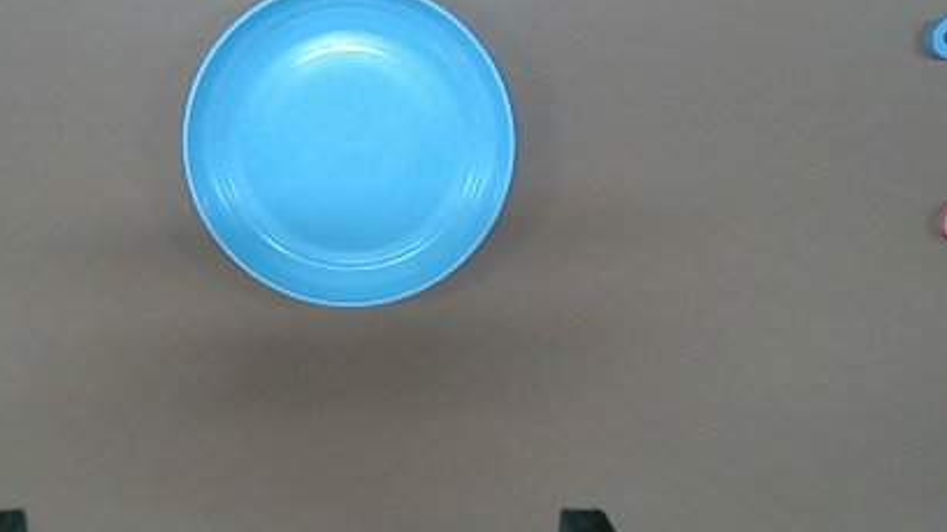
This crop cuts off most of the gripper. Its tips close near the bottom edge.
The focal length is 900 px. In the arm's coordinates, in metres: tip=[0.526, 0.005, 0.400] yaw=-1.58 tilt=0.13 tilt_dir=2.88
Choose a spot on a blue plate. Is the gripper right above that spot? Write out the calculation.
Blue plate: pixel (349, 142)
Spot straight below the gripper: (356, 152)
Offset right in the image ≈ -0.005 m
Offset up in the image ≈ 0.006 m
Image right, in the arm's axes = (cos(yaw), sin(yaw)) = (cos(-1.58), sin(-1.58)) = (-0.009, -1.000)
Image up, in the arm's axes = (-sin(yaw), cos(yaw)) = (1.000, -0.009)
Move = offset right × image right + offset up × image up = -0.005 × (-0.009, -1.000) + 0.006 × (1.000, -0.009) = (0.006, 0.005) m
Target = tip + move = (0.526, 0.005) + (0.006, 0.005) = (0.532, 0.010) m
Length of the move = √(0.006² + 0.005²) = 0.008 m
Lined up (within 0.02 m)? 0.008 < 0.02, so yes
